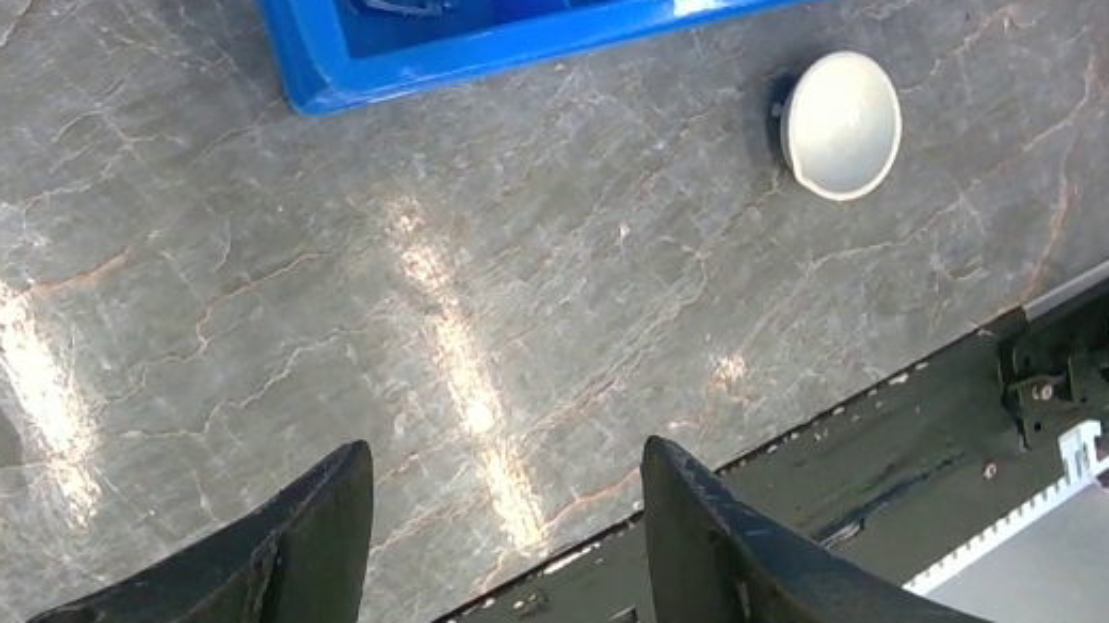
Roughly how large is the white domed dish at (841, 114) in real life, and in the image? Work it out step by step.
Real size ≈ 6.4 cm
Opposite edges: (804, 186), (882, 69)
Size in the image = sqrt((882 - 804)^2 + (186 - 69)^2) = 141 px
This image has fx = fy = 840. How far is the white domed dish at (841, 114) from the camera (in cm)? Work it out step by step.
Distance from the camera = focal length * real size / size in the image = 840 * 6.4 / 141 = 38.1 cm
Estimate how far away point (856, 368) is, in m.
0.425
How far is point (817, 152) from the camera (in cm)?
38.2
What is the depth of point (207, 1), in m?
0.289
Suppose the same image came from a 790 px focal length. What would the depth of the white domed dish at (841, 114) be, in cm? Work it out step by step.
Distance from the camera = focal length * real size / size in the image = 790 * 6.4 / 141 = 35.9 cm
